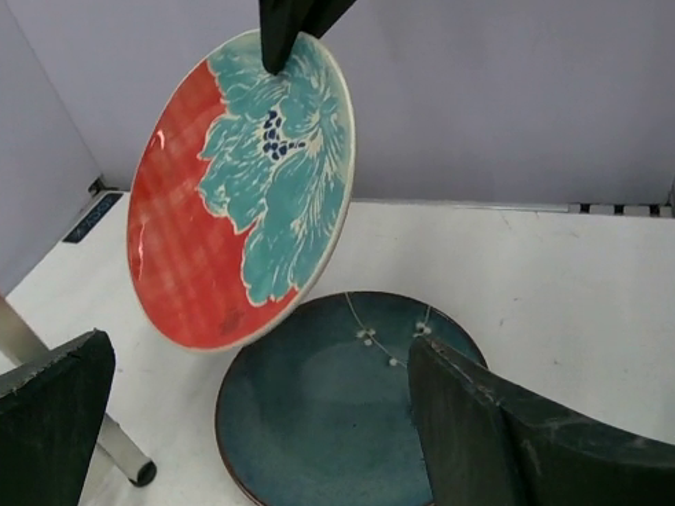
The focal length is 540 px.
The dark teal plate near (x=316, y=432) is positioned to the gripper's right.
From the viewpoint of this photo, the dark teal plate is forty-two centimetres away.
